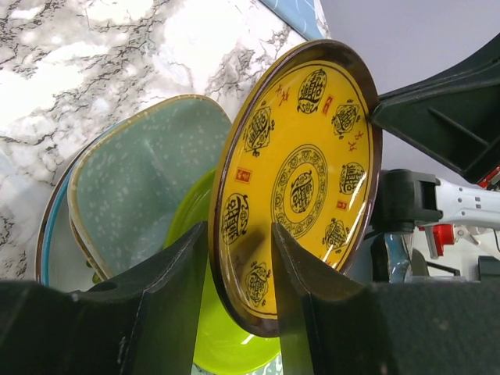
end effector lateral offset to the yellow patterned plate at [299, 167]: right 3.3 centimetres
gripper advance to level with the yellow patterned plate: 3.9 centimetres
